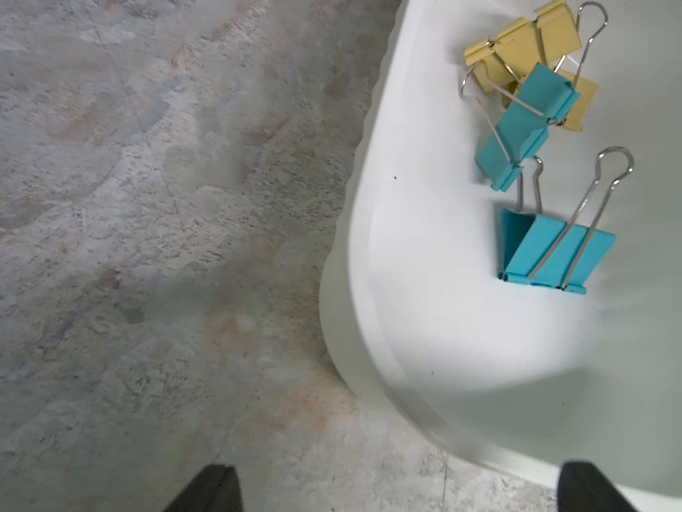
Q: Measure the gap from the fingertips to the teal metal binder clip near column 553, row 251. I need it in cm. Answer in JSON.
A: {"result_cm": 14.1}
